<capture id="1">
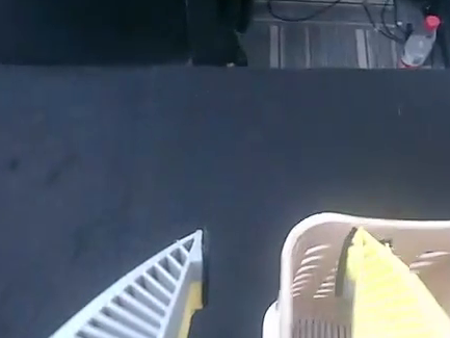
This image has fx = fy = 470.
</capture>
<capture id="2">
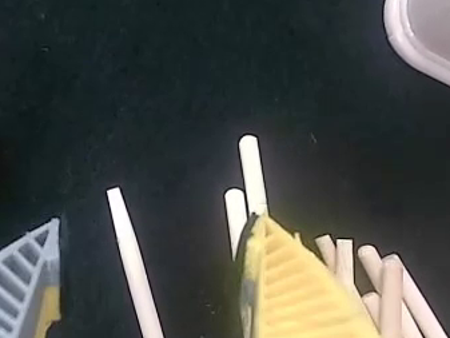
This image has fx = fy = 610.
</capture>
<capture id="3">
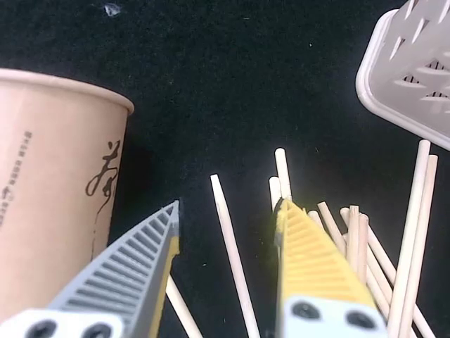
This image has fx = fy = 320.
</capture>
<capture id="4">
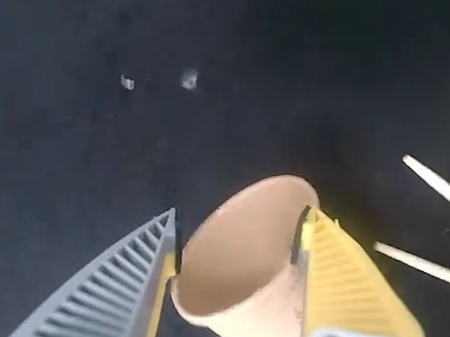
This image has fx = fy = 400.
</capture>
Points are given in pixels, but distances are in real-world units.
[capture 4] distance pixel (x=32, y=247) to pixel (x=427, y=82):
0.214 m.
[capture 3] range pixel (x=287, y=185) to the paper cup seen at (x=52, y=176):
0.120 m.
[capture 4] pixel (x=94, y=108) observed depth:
0.192 m.
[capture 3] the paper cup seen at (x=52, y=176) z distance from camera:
0.116 m.
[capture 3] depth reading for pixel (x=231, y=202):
0.179 m.
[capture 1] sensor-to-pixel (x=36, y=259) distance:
0.322 m.
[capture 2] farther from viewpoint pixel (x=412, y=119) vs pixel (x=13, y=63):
Pixel (x=412, y=119).
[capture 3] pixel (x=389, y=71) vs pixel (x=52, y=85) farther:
Pixel (x=389, y=71).
